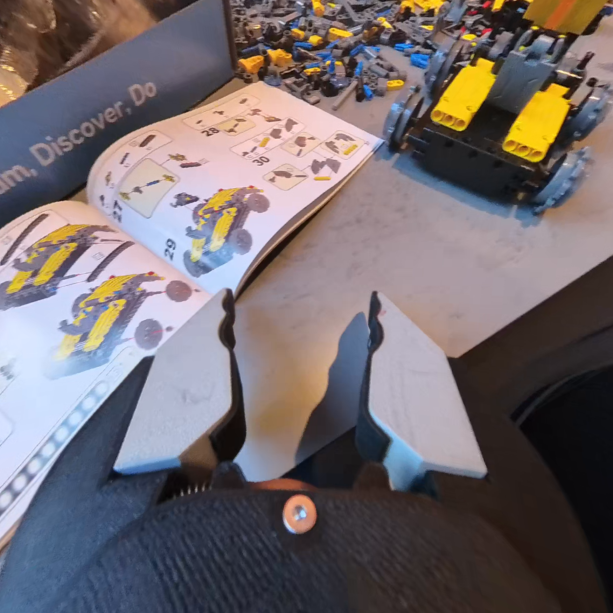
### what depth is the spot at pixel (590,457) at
roughly 17.7 cm

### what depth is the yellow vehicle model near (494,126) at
roughly 19.2 cm

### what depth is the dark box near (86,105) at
roughly 17.4 cm

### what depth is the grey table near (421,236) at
roughly 19.3 cm

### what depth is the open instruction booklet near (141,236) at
roughly 17.6 cm

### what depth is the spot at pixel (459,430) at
roughly 6.7 cm

